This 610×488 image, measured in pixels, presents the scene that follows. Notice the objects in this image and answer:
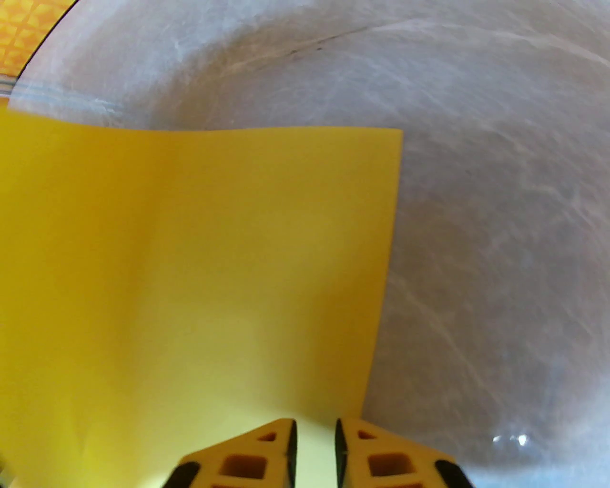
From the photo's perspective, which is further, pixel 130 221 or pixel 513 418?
pixel 130 221

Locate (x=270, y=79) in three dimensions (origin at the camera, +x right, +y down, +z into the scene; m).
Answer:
(-0.013, -0.062, 0.094)

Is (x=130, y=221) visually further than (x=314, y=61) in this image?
Yes

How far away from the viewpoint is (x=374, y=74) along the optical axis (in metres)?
0.081

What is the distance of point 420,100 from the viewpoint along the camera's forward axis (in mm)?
78

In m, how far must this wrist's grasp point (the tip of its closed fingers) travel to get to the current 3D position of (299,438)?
0.013

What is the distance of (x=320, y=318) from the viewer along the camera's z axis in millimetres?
91

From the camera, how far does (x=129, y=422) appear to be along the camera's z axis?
113 mm

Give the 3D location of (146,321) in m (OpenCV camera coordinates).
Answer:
(-0.062, 0.023, 0.109)

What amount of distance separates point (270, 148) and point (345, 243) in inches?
1.49

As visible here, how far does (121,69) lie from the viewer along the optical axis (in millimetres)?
127

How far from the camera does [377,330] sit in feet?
0.289

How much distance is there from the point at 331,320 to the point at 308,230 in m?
0.026

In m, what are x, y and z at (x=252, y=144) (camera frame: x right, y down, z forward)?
(-0.018, -0.038, 0.097)

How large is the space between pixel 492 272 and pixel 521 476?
0.077 m

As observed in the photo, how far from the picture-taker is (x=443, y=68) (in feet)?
0.241

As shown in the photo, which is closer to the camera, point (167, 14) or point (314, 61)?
point (314, 61)

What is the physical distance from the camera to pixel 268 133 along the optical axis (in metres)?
0.096

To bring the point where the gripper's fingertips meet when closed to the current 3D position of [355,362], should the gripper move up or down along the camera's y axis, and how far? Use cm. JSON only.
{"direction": "up", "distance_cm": 1.9}

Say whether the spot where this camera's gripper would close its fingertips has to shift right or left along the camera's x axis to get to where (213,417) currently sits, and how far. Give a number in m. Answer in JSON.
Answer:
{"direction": "left", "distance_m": 0.037}

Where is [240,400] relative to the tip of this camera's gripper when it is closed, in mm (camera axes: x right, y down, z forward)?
(-26, -2, 9)

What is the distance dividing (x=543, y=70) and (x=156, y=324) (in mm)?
159

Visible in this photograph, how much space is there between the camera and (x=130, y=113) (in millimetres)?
123

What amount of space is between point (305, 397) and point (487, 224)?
0.074m

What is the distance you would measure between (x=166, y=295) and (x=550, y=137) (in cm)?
13.4
